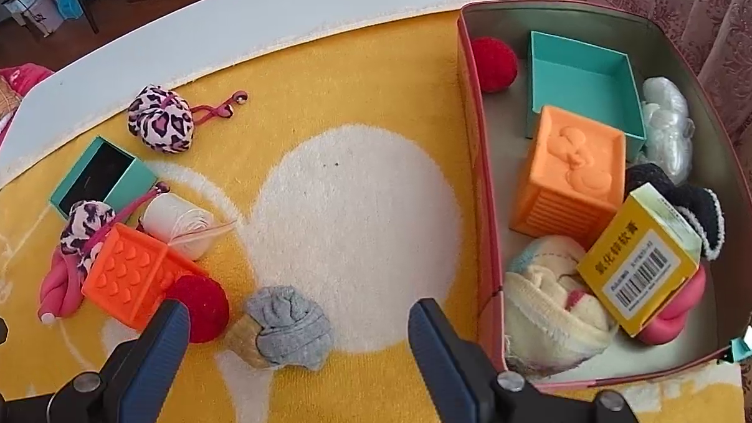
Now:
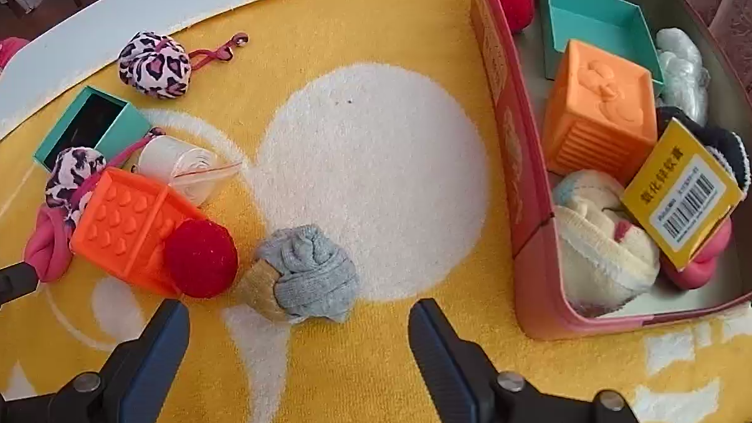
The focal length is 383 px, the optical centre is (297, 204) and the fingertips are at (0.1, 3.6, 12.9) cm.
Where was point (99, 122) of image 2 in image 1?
[110, 170]
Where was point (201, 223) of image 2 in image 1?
[197, 278]
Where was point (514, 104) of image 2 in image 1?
[481, 175]
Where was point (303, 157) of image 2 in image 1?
[291, 218]
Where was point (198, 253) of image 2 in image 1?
[193, 304]
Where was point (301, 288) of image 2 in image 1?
[278, 341]
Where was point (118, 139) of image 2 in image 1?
[126, 193]
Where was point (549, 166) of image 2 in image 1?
[521, 229]
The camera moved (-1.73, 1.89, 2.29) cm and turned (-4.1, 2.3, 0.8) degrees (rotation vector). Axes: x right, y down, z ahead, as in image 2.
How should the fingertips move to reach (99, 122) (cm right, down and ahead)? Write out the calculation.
In image 1: (110, 170)
Lens distortion: too large to triangulate
Depth by eye ≈ 27.4 cm
Right of the camera ≈ -15.9 cm
Down from the camera ≈ -6.6 cm
Offset = (right, down, depth) - fingertips = (-15.9, -6.6, 27.4) - (0.1, 3.6, 12.9) = (-16.0, -10.2, 14.5) cm
Is that point where the fingertips would close? no
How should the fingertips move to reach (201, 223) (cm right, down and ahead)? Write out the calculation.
In image 1: (197, 278)
Lens distortion: too large to triangulate
Depth by eye ≈ 19.1 cm
Right of the camera = (x - centre x) * depth / focal length = (201 - 297) * 19.1 / 383 = -4.8 cm
Down from the camera = (y - centre y) * depth / focal length = (223 - 204) * 19.1 / 383 = 0.9 cm
Offset = (right, down, depth) - fingertips = (-4.8, 0.9, 19.1) - (0.1, 3.6, 12.9) = (-4.9, -2.7, 6.2) cm
Is that point where the fingertips would close? no
